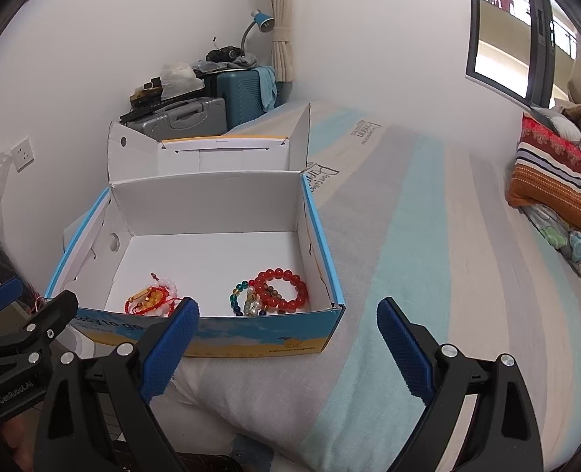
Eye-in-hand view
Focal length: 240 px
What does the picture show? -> Black gripper arms reach toward an open box holding colourful beaded items, on a bed with a striped cover.
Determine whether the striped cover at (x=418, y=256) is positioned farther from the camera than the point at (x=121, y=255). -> yes
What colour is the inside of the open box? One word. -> White
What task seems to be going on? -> Handling beaded jewellery in a box
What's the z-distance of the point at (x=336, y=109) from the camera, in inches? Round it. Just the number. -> 44
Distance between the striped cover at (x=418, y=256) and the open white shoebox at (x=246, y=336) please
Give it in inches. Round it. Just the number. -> 14
